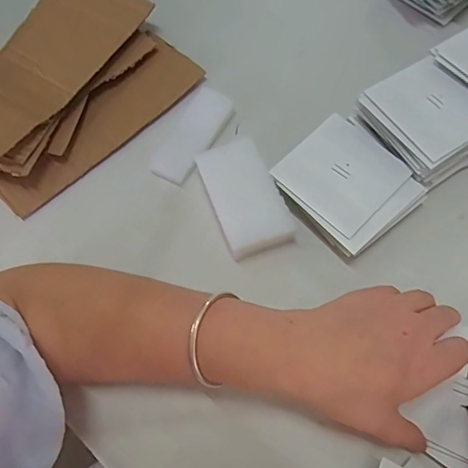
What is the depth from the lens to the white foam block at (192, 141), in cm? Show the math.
Edge pixels: (221, 93), (163, 178)
Real span across the line of sight ≈ 9.8 cm
Span in the image = √((221 - 163)² + (178 - 93)²) = 103 px
Focal length ≈ 440 px
Depth = focal length · real span / span in the image = 440 · 9.8 / 103 = 41.9 cm
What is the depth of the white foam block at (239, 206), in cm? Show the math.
Edge pixels: (224, 144), (266, 248)
Real span across the line of sight ≈ 9.8 cm
Span in the image = √((266 - 224)² + (248 - 144)²) = 112 px
Depth = focal length · real span / span in the image = 440 · 9.8 / 112 = 38.5 cm
